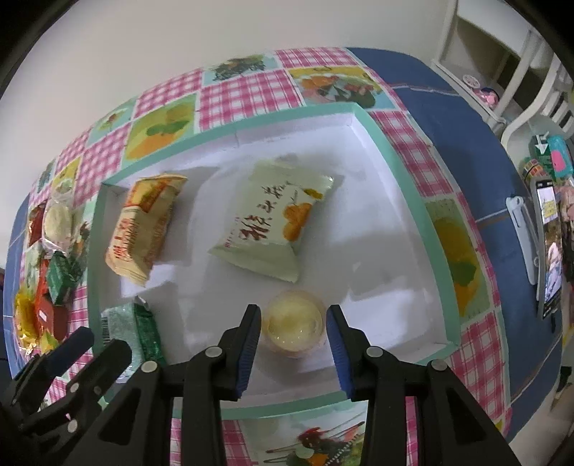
Measured from the camera, the farther of point (427, 147) and point (291, 222) is point (427, 147).
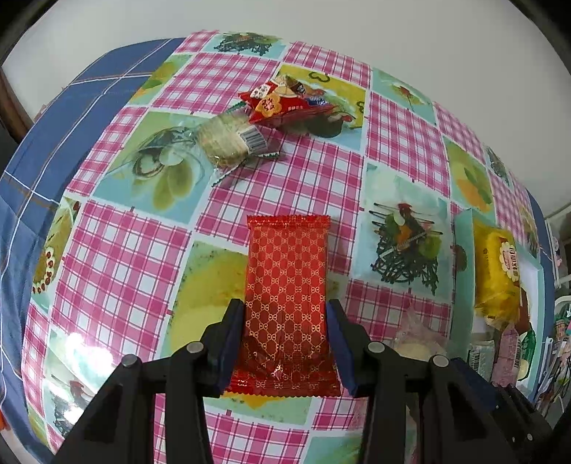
Measured from the camera, the farther of point (288, 385) and the tablecloth located at (130, 252) is the tablecloth located at (130, 252).
